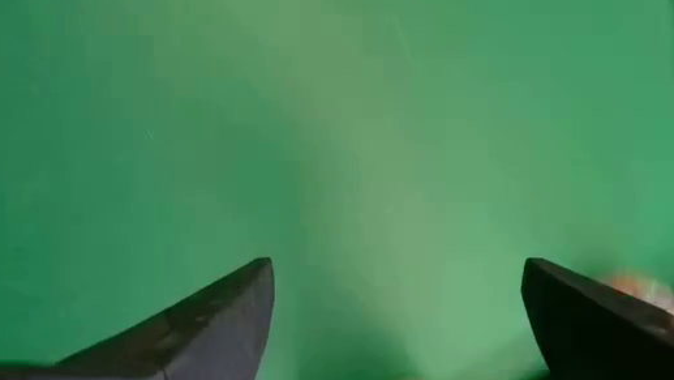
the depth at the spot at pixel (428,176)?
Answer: ~0.262 m
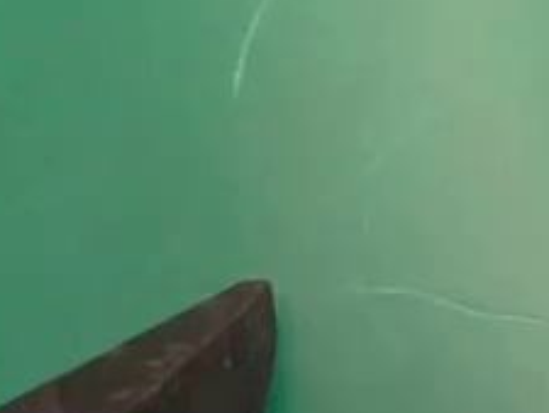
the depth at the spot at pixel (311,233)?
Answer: ~0.123 m
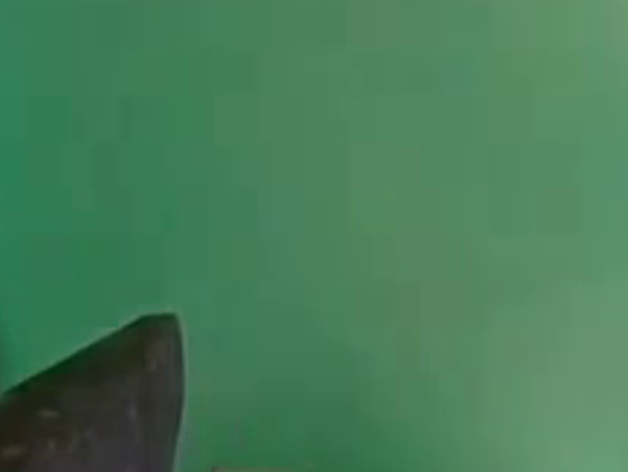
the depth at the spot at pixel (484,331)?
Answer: ~0.289 m
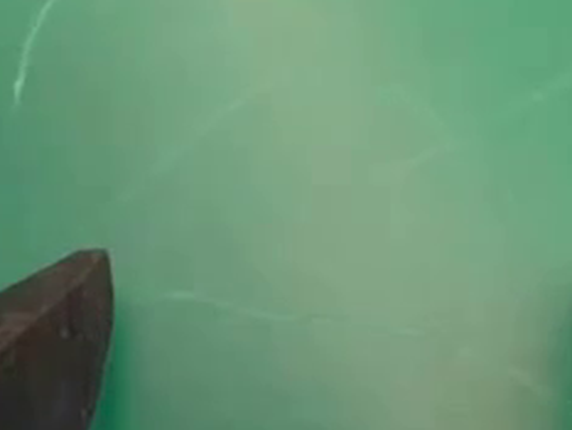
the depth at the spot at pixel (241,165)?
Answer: ~0.127 m
